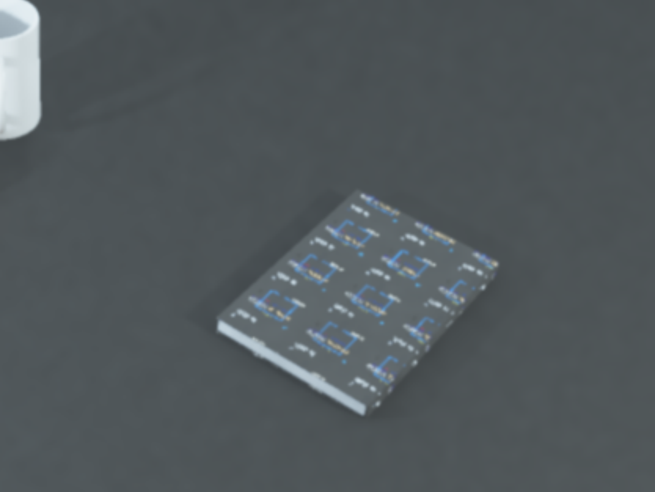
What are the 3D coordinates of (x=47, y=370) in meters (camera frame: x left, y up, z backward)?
(0.213, -0.095, -1.053)

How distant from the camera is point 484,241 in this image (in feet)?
4.03

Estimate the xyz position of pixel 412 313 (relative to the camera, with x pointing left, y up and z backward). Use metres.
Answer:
(-0.068, -0.054, -1.128)

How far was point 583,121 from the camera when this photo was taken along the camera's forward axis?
4.513 feet

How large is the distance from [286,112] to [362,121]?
72 millimetres

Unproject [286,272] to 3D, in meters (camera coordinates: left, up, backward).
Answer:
(0.033, -0.022, -1.145)

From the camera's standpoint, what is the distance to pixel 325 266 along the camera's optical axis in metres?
1.16

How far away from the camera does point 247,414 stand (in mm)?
1048

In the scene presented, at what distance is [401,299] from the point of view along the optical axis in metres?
1.14

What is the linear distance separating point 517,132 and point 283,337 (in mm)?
381

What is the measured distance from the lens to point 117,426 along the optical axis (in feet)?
3.35

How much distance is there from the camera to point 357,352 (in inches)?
42.85

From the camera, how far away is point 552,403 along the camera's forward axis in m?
1.10

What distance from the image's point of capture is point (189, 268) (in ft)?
3.79
